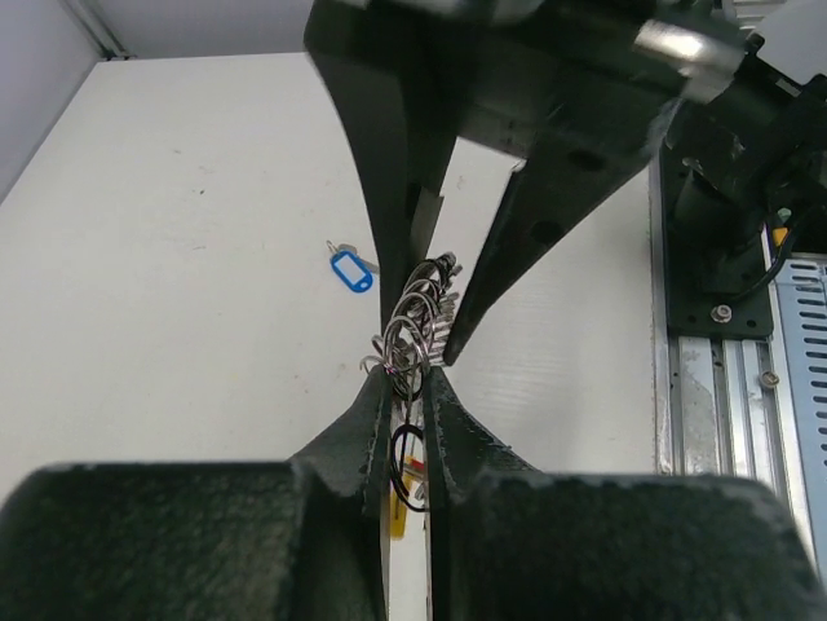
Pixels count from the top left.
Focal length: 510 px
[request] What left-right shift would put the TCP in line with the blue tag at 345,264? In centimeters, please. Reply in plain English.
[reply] The side offset from the fingertips to the blue tag at 345,264 works out to 6.5 centimeters left.
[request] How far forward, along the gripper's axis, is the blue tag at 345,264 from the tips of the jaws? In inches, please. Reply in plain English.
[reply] Depth-wise, along the approach, the blue tag at 345,264 lies in front of the fingers by 9.6 inches.
